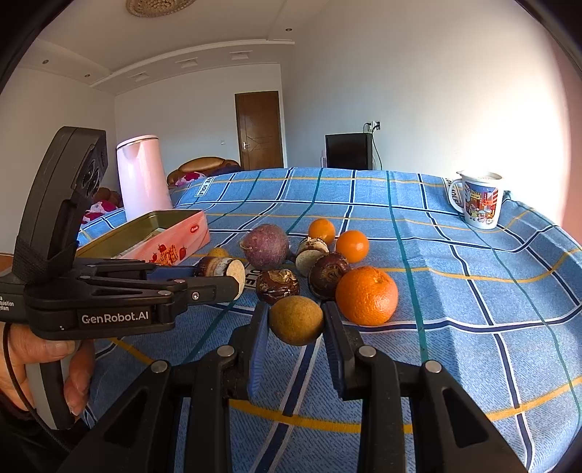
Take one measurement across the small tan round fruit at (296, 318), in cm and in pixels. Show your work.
Real span ≈ 2.5 cm
Edge pixels: (296, 295), (296, 345)
Span in pixels = 345 - 295 = 50 px
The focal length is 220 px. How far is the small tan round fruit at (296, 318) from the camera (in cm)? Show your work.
Depth = focal length × real span / span in pixels = 220 × 2.5 / 50 = 11.0 cm
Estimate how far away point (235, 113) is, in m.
3.68
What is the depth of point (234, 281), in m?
0.16
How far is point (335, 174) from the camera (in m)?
0.48
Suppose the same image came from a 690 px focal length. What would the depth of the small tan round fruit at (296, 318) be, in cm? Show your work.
Depth = focal length × real span / span in pixels = 690 × 2.5 / 50 = 34.5 cm
